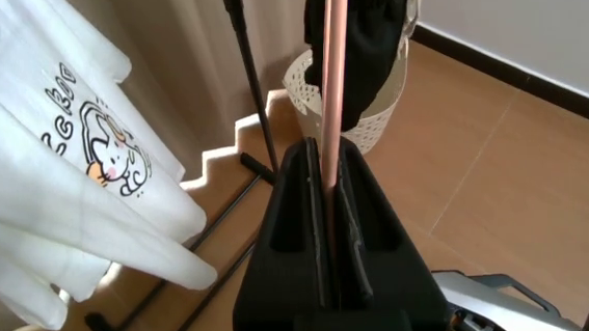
camera distance point [305, 93] minus point [33, 205] = 959 millimeters
point [524, 214] z distance from camera = 1144 millimeters
closer to viewer point [406, 202] vs point [39, 223] = point [39, 223]
deeper of point [552, 160] and point [109, 35] = point [552, 160]
real distance point [305, 93] to point [552, 160] = 937 millimeters
